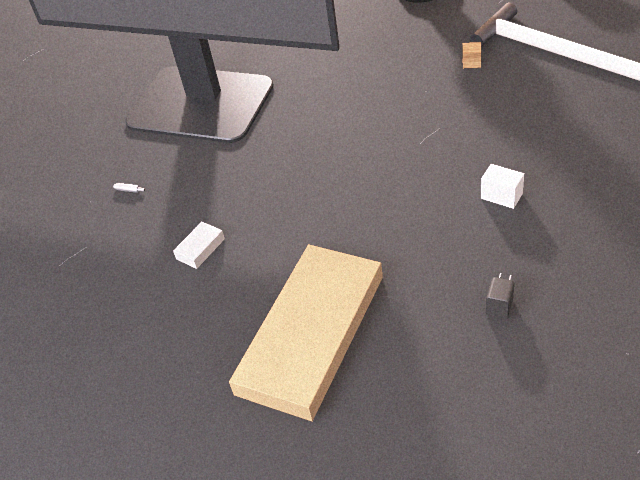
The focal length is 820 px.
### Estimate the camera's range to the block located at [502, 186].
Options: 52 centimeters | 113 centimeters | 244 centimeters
113 centimeters

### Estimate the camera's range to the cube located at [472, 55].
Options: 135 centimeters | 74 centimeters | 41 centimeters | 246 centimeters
135 centimeters

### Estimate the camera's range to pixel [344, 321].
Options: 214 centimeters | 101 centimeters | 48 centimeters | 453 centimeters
101 centimeters

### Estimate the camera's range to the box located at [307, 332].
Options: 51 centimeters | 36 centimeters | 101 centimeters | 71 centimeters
101 centimeters

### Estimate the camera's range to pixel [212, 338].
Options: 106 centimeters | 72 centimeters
106 centimeters

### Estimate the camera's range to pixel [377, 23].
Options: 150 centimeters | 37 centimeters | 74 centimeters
150 centimeters

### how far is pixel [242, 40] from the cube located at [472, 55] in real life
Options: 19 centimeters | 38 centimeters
38 centimeters

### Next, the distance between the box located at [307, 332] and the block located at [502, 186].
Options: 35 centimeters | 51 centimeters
35 centimeters

